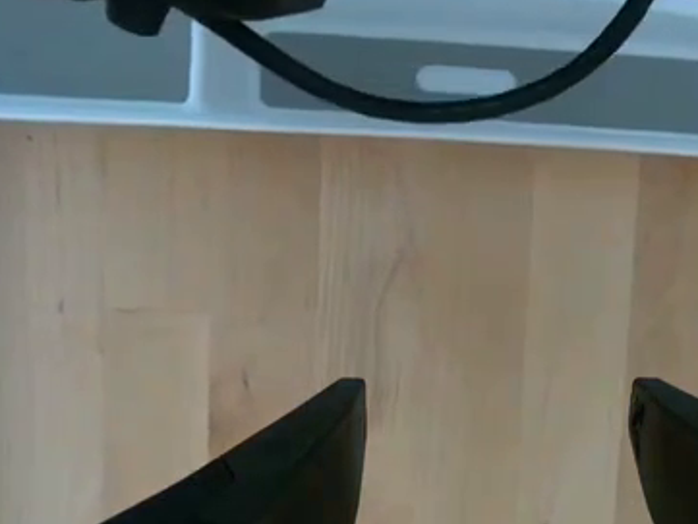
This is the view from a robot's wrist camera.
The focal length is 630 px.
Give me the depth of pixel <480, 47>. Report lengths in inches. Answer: Along the camera's viewing axis, pixel <480, 47> is 10.6 in out.
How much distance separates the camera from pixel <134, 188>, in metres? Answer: Along the camera's viewing axis, pixel <134, 188> is 0.292 m out.
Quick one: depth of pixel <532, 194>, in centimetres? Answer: Pixel <532, 194> lies at roughly 27.0 cm from the camera.
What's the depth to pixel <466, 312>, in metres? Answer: Pixel <466, 312> has a depth from the camera of 0.275 m.
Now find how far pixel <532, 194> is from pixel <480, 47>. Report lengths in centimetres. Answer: The distance from pixel <480, 47> to pixel <532, 194> is 6.7 cm.
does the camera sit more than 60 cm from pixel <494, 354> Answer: no
